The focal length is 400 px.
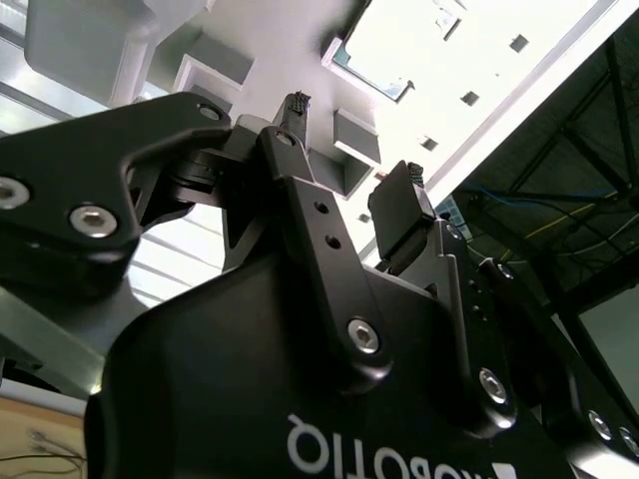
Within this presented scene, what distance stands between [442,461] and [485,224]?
1332 millimetres

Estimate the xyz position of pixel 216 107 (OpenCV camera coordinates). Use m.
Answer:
(-0.029, -0.037, 0.112)

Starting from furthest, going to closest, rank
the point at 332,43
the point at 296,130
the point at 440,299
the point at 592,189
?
the point at 592,189 → the point at 332,43 → the point at 296,130 → the point at 440,299

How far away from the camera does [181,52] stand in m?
0.235

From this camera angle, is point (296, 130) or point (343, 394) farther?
point (296, 130)

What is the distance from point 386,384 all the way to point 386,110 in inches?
8.72

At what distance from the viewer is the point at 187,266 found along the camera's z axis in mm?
352

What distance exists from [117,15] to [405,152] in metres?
0.218

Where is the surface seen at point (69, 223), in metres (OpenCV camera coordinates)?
(-0.039, -0.002, 0.062)

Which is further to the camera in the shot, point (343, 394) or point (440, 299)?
point (440, 299)

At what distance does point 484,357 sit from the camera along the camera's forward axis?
0.269ft

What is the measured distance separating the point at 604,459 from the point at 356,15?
0.737 ft

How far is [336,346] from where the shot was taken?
66 mm

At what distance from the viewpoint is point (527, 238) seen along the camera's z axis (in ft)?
4.427

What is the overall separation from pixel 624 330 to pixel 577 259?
0.400m

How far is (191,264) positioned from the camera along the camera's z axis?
13.81 inches

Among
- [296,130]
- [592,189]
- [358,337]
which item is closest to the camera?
[358,337]

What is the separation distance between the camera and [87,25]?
0.101 m

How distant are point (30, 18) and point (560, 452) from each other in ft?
0.537

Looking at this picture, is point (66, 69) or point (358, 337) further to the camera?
point (66, 69)

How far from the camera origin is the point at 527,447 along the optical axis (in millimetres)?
79

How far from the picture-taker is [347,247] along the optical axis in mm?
88

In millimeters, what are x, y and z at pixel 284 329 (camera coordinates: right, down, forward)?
(-6, 17, 72)
